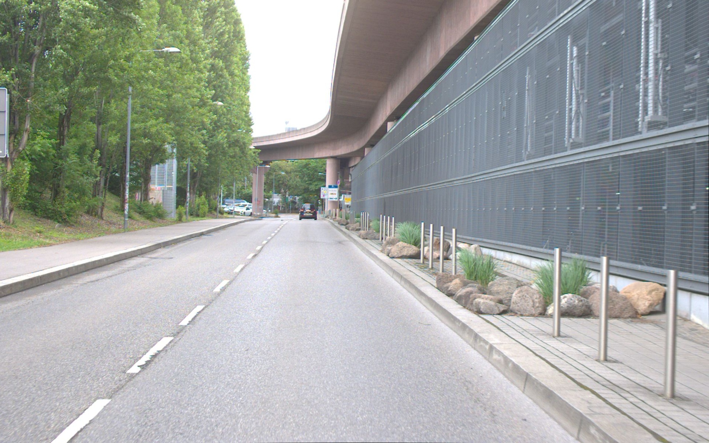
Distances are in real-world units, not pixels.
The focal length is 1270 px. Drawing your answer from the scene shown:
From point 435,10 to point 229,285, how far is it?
34.6 metres

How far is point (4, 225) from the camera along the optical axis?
4149 cm

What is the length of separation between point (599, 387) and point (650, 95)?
8948mm

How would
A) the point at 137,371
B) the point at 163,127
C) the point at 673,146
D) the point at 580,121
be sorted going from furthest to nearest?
the point at 163,127
the point at 580,121
the point at 673,146
the point at 137,371

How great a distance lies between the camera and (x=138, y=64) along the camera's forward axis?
5094 centimetres

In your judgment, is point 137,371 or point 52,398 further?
point 137,371

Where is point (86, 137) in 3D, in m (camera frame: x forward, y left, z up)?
(54.24, 11.37, 3.40)

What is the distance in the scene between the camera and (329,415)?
30.5ft

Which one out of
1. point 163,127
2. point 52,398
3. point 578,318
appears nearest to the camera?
point 52,398

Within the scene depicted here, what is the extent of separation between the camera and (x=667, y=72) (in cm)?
1734

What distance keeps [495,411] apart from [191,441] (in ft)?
8.01

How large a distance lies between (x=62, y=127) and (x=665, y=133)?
127 feet

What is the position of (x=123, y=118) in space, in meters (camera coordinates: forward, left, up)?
(60.58, 10.94, 4.68)

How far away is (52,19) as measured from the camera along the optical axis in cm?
4158

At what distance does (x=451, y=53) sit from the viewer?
54675 millimetres

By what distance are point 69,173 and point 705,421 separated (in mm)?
45619

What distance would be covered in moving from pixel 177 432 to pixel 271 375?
2.76m

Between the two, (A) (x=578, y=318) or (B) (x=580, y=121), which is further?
(B) (x=580, y=121)

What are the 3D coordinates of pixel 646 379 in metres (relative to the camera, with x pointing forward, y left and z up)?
(10.27, -2.39, -1.31)

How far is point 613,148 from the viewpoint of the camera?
19977mm

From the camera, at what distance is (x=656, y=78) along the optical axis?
695 inches

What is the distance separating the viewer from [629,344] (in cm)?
1286

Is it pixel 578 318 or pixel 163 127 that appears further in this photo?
pixel 163 127
